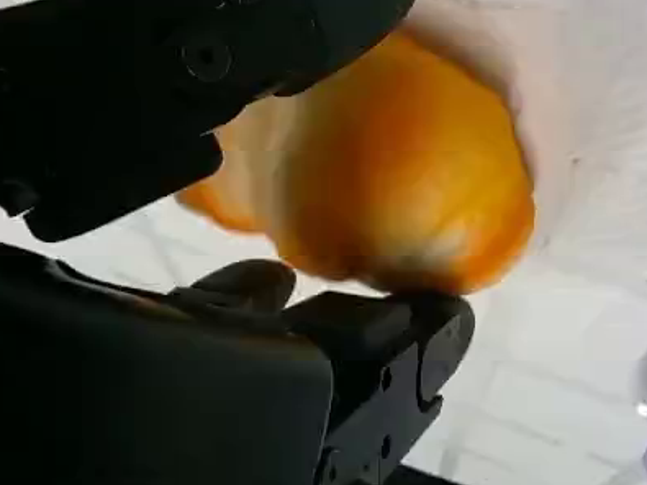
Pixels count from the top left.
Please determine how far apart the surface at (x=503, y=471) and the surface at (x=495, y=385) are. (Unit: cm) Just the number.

15.5

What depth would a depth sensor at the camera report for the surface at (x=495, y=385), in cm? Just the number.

30.2

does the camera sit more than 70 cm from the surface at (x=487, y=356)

Nope.

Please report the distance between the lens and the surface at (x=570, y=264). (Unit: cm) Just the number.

19.1

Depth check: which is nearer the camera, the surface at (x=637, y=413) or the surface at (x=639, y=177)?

surface at (x=639, y=177)

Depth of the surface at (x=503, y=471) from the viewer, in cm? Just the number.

42.7

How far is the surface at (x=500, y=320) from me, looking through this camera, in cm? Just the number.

24.2

